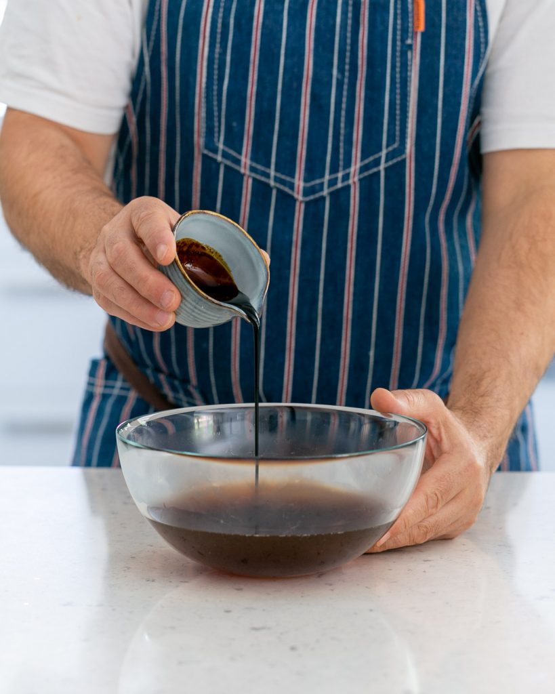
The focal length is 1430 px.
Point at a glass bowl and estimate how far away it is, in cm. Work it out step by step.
Position in the image: (272, 495)
Endpoints: (127, 482), (414, 482)
Size in the image = 414 - 127 = 287 px
Physical size: about 19.7 cm
Distance = focal length * physical size / size in the image = 1430 * 19.7 / 287 = 98.2 cm
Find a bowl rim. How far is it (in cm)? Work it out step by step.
Position in the image: (265, 405)
Endpoints: (116, 430), (427, 430)
Size in the image = 427 - 116 = 311 px
Physical size: about 23.0 cm
Distance = focal length * physical size / size in the image = 1430 * 23.0 / 311 = 105.8 cm
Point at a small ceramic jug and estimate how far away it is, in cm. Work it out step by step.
Position in the image: (234, 259)
Endpoints: (216, 212), (217, 323)
Size in the image = sqrt((217 - 216)^2 + (323 - 212)^2) = 111 px
Physical size: about 8.5 cm
Distance = focal length * physical size / size in the image = 1430 * 8.5 / 111 = 109.5 cm
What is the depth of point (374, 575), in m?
1.03
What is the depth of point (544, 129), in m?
1.41
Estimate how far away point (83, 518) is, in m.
1.17
